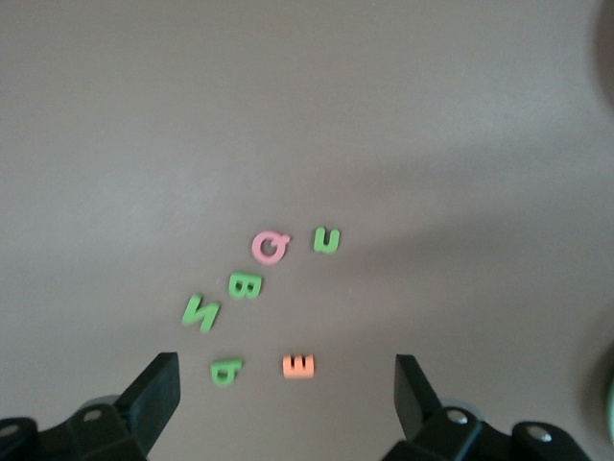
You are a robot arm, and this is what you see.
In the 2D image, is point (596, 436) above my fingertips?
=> no
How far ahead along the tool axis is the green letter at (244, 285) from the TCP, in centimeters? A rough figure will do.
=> 21 centimeters
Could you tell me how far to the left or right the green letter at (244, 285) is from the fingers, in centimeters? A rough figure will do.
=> left by 6 centimeters
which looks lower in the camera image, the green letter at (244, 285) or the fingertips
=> the fingertips
